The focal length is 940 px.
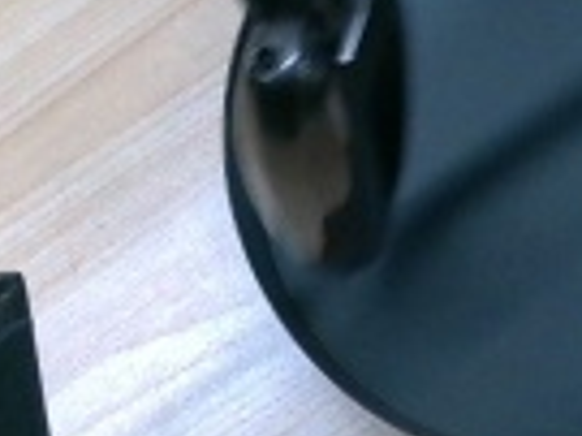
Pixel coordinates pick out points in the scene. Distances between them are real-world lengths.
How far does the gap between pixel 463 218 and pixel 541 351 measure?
0.130ft

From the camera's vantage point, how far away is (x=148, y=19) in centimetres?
26.8

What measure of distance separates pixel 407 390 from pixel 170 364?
0.203 feet

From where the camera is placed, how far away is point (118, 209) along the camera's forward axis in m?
0.259

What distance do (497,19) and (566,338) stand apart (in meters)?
0.086

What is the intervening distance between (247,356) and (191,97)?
0.071 metres

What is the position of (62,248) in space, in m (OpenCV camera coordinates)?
(-0.059, 0.009, 0.261)

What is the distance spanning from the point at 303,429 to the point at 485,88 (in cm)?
9.9

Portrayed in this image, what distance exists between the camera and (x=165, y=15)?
267 mm

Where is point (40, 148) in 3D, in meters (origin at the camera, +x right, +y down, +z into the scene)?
(-0.065, -0.017, 0.267)

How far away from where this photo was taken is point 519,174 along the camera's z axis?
237 mm

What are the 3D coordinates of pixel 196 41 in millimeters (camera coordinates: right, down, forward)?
(-24, -46, 264)

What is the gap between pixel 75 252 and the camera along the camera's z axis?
25.9cm

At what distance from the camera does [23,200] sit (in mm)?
266

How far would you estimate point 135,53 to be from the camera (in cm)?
26.7

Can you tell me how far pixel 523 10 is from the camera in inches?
9.67

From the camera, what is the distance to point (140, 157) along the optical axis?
26.1 cm
